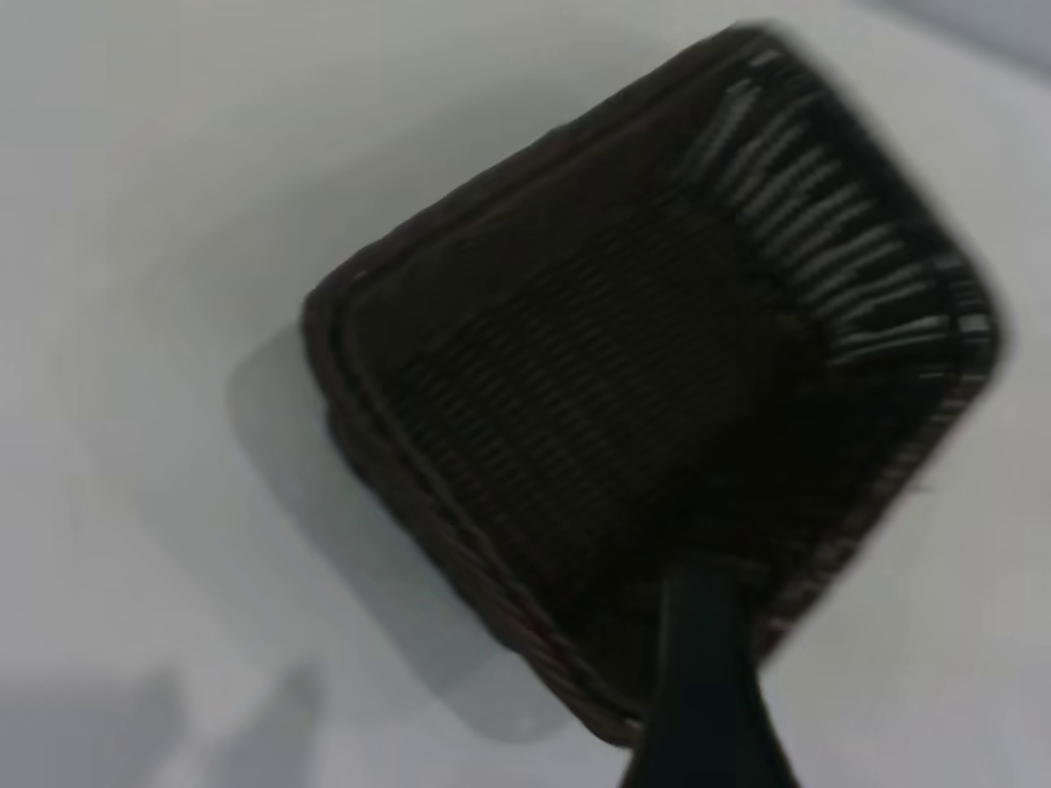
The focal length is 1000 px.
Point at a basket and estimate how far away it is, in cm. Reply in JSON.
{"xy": [624, 361], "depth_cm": 49.6}
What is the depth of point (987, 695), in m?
0.540
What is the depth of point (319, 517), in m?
0.441
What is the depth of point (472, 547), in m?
0.324
